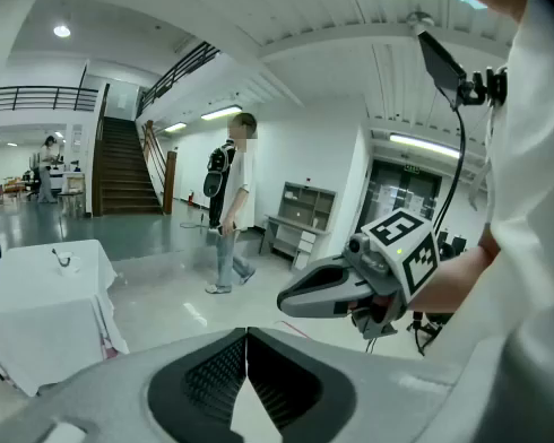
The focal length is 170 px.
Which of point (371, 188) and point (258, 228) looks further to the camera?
point (371, 188)

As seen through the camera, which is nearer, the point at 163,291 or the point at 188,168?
the point at 163,291

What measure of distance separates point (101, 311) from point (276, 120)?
12.323 feet

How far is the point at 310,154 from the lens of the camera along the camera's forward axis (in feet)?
9.576

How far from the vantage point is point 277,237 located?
3225 mm

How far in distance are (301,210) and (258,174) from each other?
1.216 m

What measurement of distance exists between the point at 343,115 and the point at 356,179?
1.129 meters

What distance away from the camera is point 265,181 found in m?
3.401

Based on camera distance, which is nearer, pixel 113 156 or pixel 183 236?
pixel 183 236

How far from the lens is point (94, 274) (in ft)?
1.614

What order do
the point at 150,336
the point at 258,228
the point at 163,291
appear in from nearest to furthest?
the point at 150,336 < the point at 163,291 < the point at 258,228

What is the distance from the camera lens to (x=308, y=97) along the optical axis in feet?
9.439

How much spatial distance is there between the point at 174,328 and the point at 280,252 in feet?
7.856

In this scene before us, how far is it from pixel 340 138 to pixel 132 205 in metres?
4.074

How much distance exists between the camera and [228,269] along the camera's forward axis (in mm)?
1749

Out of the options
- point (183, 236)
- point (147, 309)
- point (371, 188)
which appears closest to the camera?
point (147, 309)

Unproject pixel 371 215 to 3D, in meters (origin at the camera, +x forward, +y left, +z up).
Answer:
(4.760, -2.712, 0.224)

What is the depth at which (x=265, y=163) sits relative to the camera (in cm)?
339.1

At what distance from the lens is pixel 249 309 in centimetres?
159.6

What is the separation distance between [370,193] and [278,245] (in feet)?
10.857

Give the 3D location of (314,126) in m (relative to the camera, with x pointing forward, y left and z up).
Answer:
(2.862, -0.684, 1.662)

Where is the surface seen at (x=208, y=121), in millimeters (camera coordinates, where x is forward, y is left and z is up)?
(4425, 1863, 2959)

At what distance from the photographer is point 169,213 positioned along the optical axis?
10.736ft
